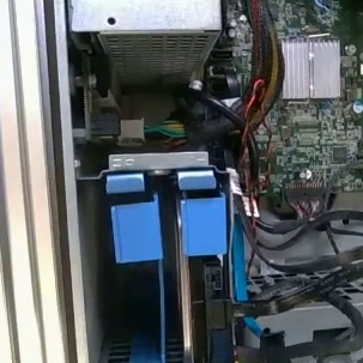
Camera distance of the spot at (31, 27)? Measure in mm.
around 355 mm

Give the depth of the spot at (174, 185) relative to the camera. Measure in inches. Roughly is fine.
around 9 in

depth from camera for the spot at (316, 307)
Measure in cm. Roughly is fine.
around 28 cm

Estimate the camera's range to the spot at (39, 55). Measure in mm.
around 357 mm

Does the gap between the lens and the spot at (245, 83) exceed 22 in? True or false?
false

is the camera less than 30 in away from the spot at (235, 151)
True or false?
true

